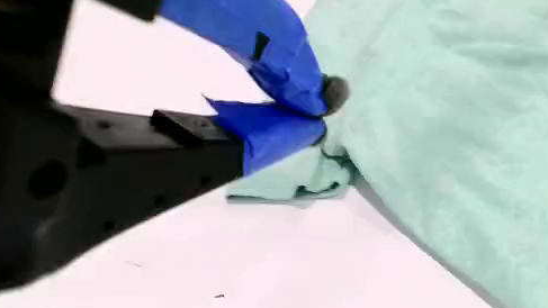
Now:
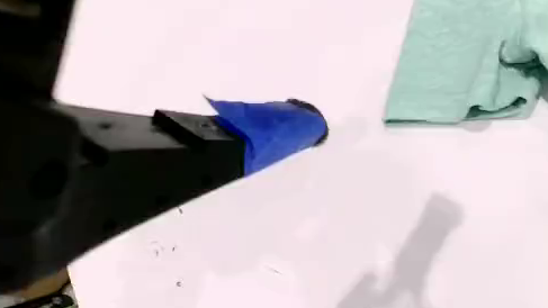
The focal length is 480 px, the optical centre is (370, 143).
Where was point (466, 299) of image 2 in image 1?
[298, 285]
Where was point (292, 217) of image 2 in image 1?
[164, 231]
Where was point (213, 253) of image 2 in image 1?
[77, 266]
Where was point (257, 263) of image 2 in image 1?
[121, 272]
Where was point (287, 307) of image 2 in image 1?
out of view
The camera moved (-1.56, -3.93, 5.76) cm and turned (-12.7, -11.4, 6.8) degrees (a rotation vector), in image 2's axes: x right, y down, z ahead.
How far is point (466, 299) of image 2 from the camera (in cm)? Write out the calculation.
Match in image 1: (298, 285)
Lens distortion: too large to triangulate
Depth ~ 17.1 cm
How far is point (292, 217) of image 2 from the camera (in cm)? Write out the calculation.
Match in image 1: (164, 231)
Lens distortion: too large to triangulate
Depth ~ 23.8 cm
